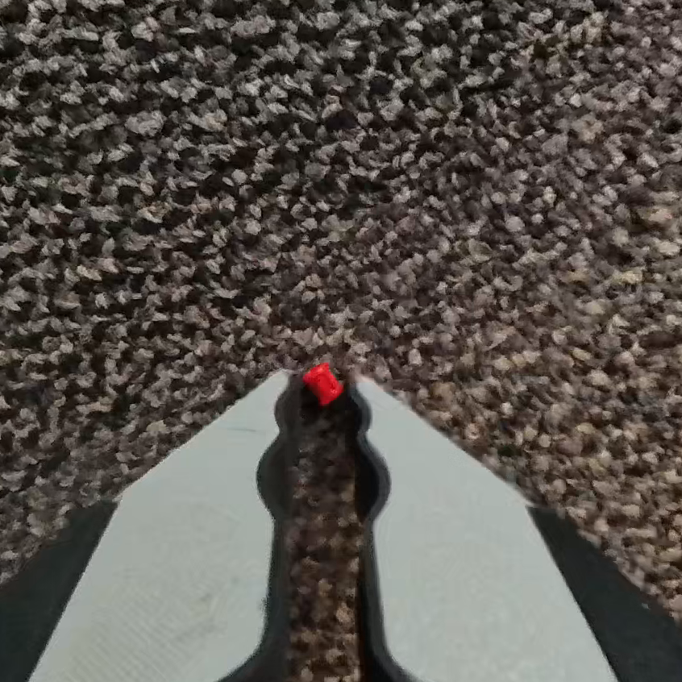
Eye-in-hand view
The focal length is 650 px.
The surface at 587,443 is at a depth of 15.6 cm.
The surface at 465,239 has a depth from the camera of 15.4 cm.
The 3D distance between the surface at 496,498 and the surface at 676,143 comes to 10.2 cm.
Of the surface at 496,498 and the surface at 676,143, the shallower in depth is the surface at 496,498.
